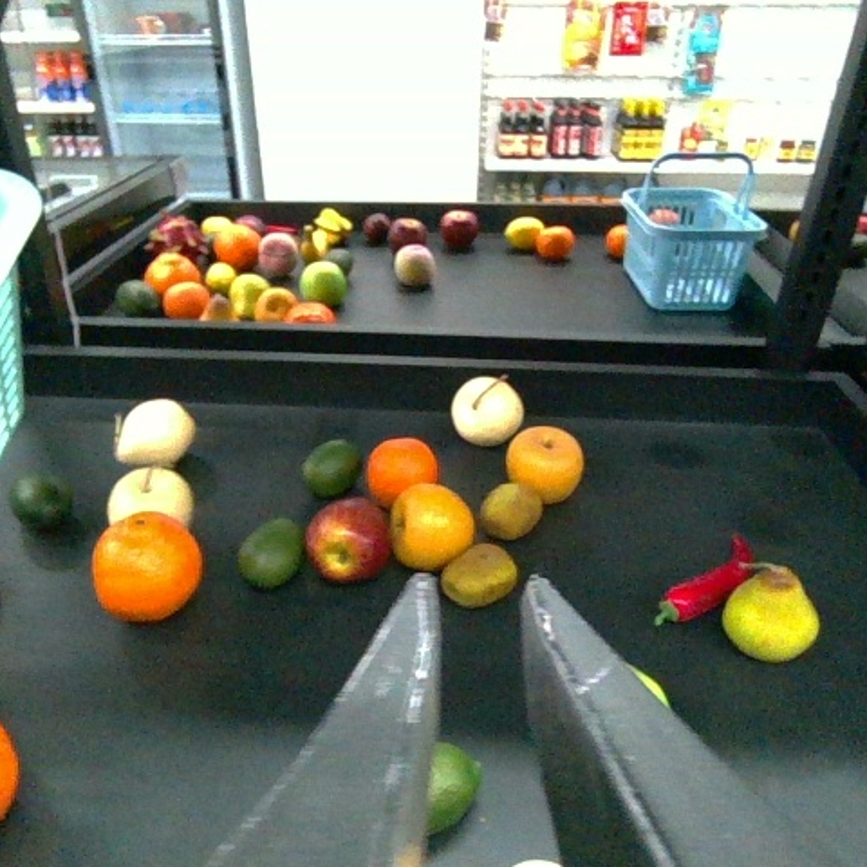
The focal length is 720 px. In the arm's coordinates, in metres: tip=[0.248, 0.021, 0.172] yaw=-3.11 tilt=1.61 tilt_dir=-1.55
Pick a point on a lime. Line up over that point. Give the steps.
Lime: pixel (450, 786)
Going straight down, the gripper lands: below the picture
Offset right in the picture ≈ 0.007 m
Offset up in the picture ≈ 0.234 m
Picture right, in the arm's axes = (cos(yaw), sin(yaw)) = (cos(-3.11), sin(-3.11)) = (-1.000, -0.032)
Picture up, in the arm's axes = (-sin(yaw), cos(yaw)) = (0.032, -1.000)
Move = offset right × picture right + offset up × picture up = 0.007 × (-1.000, -0.032) + 0.234 × (0.032, -1.000) = (0.000, -0.234) m
Goal = tip + move = (0.248, 0.021) + (0.000, -0.234) = (0.248, -0.213) m
Length of the move = √(0.000² + (-0.234)²) = 0.234 m
Lined up already (within 0.02 m)? 0.234 ≥ 0.02, so no
